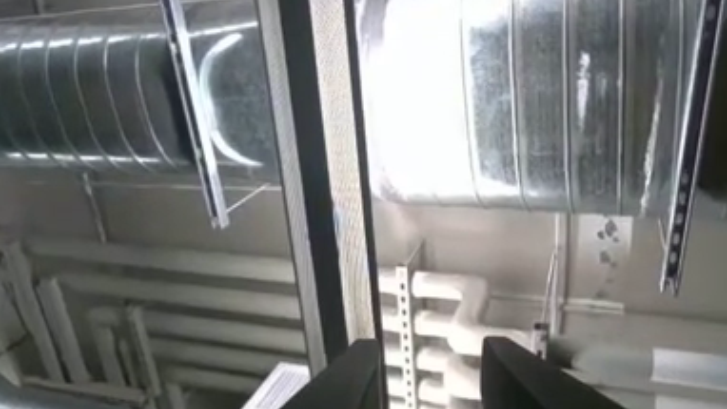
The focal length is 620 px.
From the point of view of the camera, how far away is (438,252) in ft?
7.34

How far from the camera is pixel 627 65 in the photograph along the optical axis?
3.677 ft

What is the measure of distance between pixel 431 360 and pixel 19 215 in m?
1.94

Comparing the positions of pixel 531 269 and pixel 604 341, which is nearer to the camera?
pixel 604 341

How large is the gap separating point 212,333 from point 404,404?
0.90m

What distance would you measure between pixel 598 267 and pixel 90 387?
229.7cm

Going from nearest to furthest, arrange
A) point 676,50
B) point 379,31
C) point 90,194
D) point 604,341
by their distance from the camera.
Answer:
1. point 676,50
2. point 379,31
3. point 604,341
4. point 90,194

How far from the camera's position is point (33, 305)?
8.929 feet

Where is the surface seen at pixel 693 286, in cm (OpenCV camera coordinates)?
(108.3, 26.8, 196.7)

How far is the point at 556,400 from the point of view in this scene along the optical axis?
0.251 feet

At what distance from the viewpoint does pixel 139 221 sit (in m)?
2.56

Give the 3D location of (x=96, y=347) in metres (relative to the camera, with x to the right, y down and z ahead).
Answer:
(-1.237, 0.664, 2.846)

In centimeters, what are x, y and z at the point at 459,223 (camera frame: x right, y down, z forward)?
(34.2, 7.0, 217.8)

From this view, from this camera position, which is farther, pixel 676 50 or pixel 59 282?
pixel 59 282

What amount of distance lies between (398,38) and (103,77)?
0.66 m

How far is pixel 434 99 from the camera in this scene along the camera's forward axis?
1264 millimetres

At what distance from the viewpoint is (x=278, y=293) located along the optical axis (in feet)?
7.90

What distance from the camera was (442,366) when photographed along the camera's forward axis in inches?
81.66

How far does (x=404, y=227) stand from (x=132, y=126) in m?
1.10

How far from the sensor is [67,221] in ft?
8.81

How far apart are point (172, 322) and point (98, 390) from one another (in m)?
0.57

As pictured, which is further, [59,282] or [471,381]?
[59,282]

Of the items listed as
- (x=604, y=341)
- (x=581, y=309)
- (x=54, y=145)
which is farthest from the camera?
(x=581, y=309)
